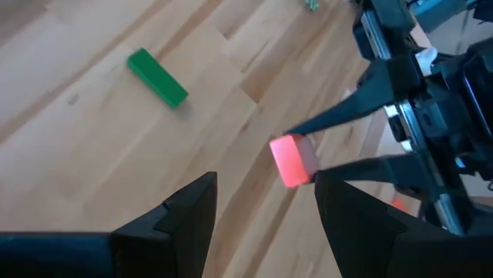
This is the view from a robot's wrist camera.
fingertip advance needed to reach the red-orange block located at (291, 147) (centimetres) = 4
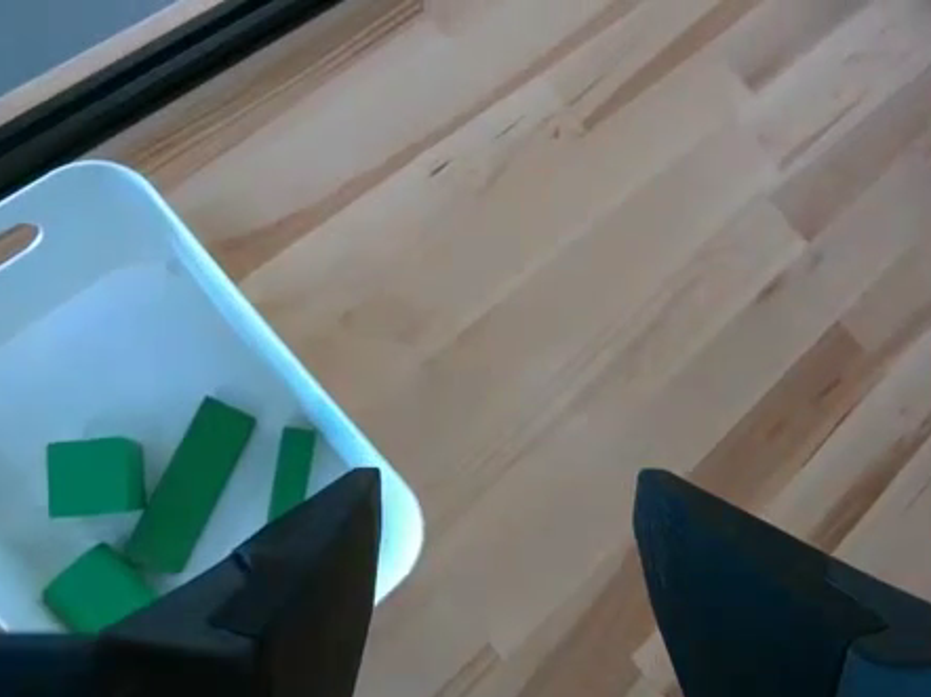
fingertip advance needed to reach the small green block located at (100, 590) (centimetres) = 13
